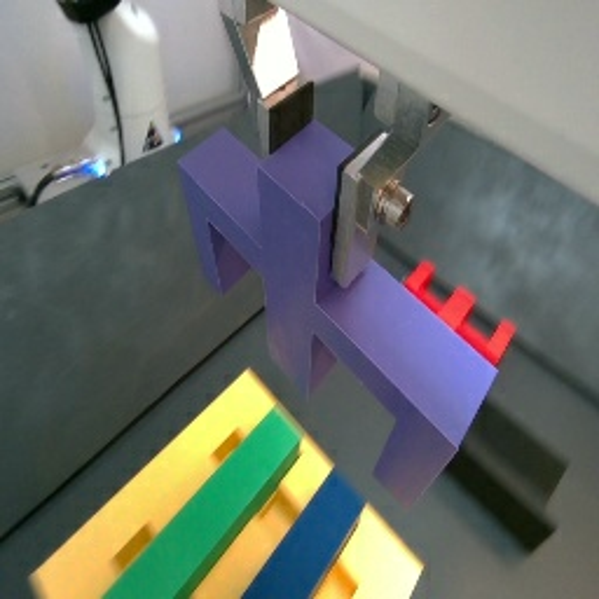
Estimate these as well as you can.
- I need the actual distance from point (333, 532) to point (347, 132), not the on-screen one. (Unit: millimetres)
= 543
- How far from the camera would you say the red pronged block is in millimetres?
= 539
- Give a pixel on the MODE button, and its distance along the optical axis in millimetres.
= No MODE button in view.
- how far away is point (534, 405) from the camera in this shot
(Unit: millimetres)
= 500
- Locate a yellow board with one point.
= (188, 469)
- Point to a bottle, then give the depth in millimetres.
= Not in this picture.
